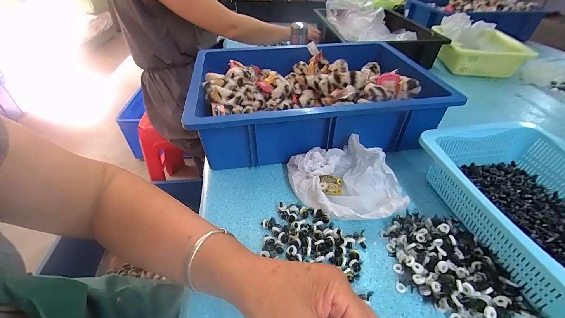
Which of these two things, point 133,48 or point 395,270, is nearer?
point 395,270

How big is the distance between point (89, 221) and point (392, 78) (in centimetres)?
49.8

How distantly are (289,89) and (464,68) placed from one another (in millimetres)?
623

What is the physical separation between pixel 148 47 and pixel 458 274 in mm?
875

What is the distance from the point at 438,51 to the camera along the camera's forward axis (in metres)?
0.813

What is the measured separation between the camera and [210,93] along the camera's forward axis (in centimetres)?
45.4

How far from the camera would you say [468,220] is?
0.351m

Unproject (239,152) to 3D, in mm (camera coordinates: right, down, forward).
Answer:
(-71, -11, 426)

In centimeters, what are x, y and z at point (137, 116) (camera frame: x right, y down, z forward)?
(-81.6, -24.0, 145.6)

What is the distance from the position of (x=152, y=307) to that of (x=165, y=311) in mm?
19

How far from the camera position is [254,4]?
3.669ft

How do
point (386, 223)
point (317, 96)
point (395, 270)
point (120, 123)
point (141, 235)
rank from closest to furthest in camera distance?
1. point (141, 235)
2. point (395, 270)
3. point (386, 223)
4. point (317, 96)
5. point (120, 123)

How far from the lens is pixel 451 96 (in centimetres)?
43.2

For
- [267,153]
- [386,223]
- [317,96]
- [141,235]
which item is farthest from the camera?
[317,96]

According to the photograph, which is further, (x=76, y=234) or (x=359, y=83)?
(x=359, y=83)

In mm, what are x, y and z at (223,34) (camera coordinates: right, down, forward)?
(-168, -354, 732)

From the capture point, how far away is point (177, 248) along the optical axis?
0.245 metres

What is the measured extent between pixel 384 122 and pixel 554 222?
25.0 cm

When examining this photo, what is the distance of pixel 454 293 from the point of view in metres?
0.279

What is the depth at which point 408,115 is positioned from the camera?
425 millimetres

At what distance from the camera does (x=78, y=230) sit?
0.931 feet

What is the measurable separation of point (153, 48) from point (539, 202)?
914 mm
